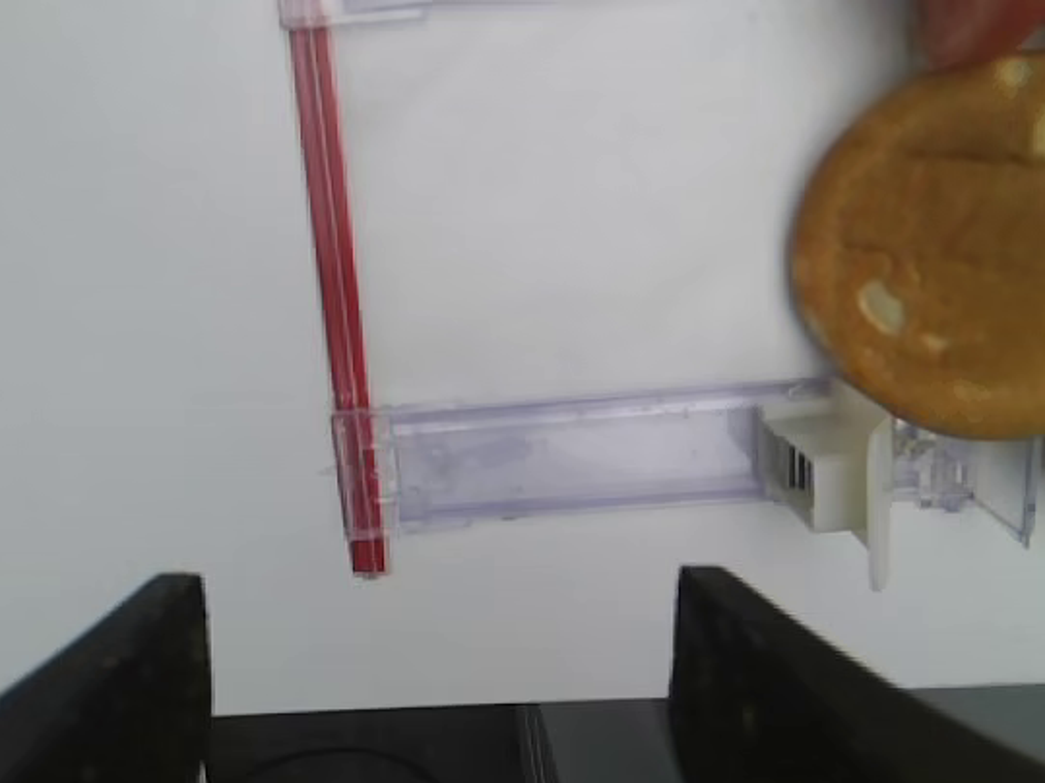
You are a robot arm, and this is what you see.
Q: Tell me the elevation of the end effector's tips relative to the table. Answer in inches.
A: around 6 inches
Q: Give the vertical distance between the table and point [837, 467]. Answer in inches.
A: around 2 inches
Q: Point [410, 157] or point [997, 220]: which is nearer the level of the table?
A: point [410, 157]
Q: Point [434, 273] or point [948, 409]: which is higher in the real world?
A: point [948, 409]
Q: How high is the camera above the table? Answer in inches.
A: around 10 inches
